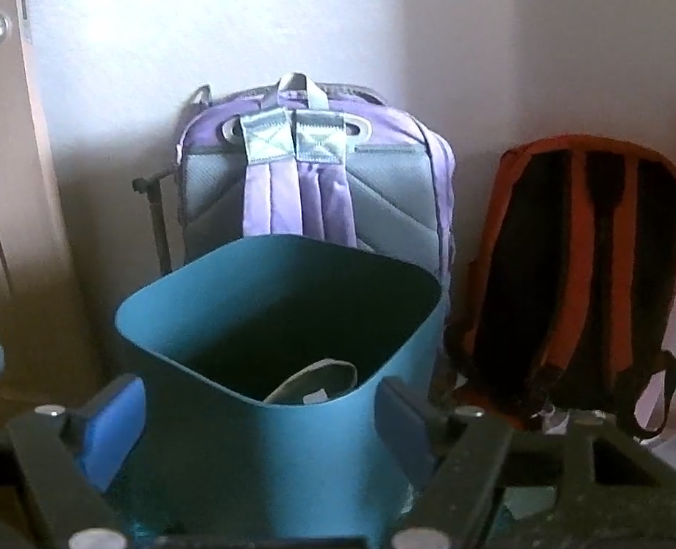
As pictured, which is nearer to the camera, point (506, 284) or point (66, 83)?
point (506, 284)

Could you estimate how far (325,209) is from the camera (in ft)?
1.822

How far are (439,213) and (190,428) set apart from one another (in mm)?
341

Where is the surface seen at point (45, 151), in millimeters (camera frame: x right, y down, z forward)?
(-459, -197, 765)

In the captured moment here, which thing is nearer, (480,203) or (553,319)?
(553,319)

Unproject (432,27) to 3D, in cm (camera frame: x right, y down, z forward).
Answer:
(12.9, -31.3, 64.5)

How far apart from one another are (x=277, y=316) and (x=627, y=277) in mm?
425

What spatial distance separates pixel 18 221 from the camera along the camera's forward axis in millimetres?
807

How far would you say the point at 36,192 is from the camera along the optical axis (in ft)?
2.571

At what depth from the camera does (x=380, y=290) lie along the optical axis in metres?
0.520

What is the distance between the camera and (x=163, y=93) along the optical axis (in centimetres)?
77.2

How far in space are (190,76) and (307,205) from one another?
0.346 meters

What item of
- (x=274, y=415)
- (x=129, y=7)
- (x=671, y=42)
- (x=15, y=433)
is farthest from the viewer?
(x=129, y=7)

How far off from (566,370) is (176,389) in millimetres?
497

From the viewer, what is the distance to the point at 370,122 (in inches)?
20.87

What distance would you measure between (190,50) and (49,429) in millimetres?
758

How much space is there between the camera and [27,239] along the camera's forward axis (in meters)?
0.823

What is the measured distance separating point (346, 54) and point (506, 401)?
503 millimetres

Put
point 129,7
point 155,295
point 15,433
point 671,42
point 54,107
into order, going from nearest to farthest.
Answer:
point 15,433, point 155,295, point 671,42, point 129,7, point 54,107

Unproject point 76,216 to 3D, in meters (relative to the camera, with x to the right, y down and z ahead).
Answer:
(-0.471, -0.105, 0.908)

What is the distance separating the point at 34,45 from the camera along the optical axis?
2.521 ft

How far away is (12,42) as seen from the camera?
66.5 centimetres

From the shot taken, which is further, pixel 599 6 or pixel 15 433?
pixel 599 6
